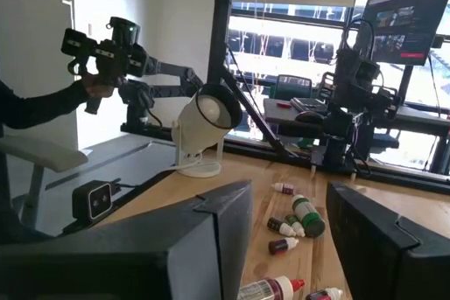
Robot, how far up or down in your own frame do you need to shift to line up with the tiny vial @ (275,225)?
234 mm down.
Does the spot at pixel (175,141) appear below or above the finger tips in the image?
Above.
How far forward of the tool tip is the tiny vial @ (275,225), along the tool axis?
291 mm.
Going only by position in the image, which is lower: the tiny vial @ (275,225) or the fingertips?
The tiny vial @ (275,225).
